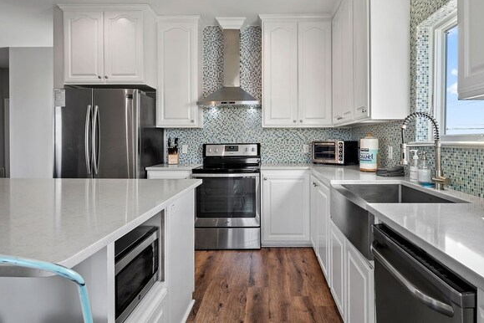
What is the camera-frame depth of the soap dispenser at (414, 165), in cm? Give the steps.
Opposite edges: (414, 149), (413, 182)
Actual size across the line of sight: about 20.1 cm
Size in the image = sqrt((414 - 413)^2 + (182 - 149)^2) = 33 px
Focal length: about 280 px
Distance = focal length * actual size / size in the image = 280 * 20.1 / 33 = 170.5 cm
